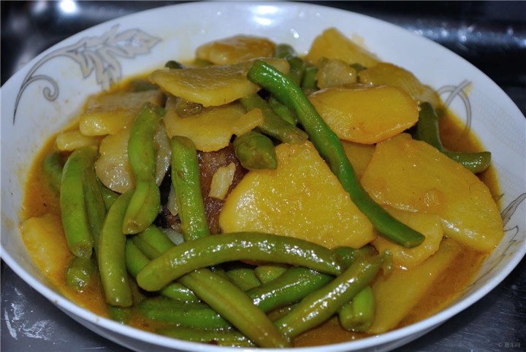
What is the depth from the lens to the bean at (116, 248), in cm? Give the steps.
Edge pixels: (120, 195), (119, 307)
True span parallel to the image plane ~ 4.0 cm
Span in the image = sqrt((120 - 119)**2 + (307 - 195)**2) = 112 px
Focal length ~ 1200 px
Depth = focal length * true span / span in the image = 1200 * 4.0 / 112 = 42.9 cm
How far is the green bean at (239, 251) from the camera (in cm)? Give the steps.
Edge pixels: (136, 280), (340, 262)
True span parallel to the image plane ~ 7.0 cm
Span in the image = sqrt((340 - 136)**2 + (280 - 262)**2) = 205 px
Depth = focal length * true span / span in the image = 1200 * 7.0 / 205 = 41.0 cm
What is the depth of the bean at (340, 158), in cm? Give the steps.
Edge pixels: (256, 61), (412, 248)
True span parallel to the image plane ~ 9.0 cm
Span in the image = sqrt((412 - 256)**2 + (248 - 61)**2) = 244 px
Depth = focal length * true span / span in the image = 1200 * 9.0 / 244 = 44.3 cm
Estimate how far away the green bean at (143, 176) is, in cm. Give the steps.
Edge pixels: (148, 104), (140, 232)
True span parallel to the image plane ~ 4.7 cm
Span in the image = sqrt((148 - 140)**2 + (232 - 104)**2) = 128 px
Depth = focal length * true span / span in the image = 1200 * 4.7 / 128 = 44.1 cm
